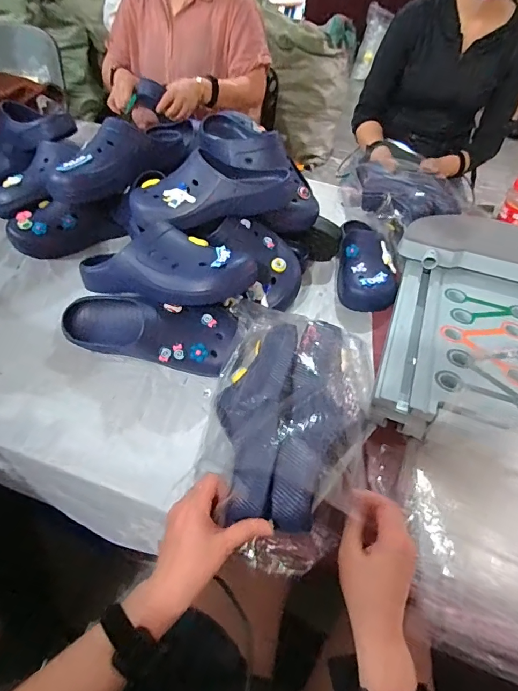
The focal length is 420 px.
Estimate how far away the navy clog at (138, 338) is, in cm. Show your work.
Edge pixels: (62, 314), (233, 347)
Real size ≈ 26.1 cm
Size in the image = √((233 − 62)² + (347 − 314)²) = 174 px
Depth = focal length × real size ÷ size in the image = 420 × 26.1 ÷ 174 = 63.0 cm
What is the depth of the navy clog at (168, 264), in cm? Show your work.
Edge pixels: (83, 260), (251, 286)
Real size ≈ 25.9 cm
Size in the image = √((251 − 83)² + (286 − 260)²) = 170 px
Depth = focal length × real size ÷ size in the image = 420 × 25.9 ÷ 170 = 64.0 cm
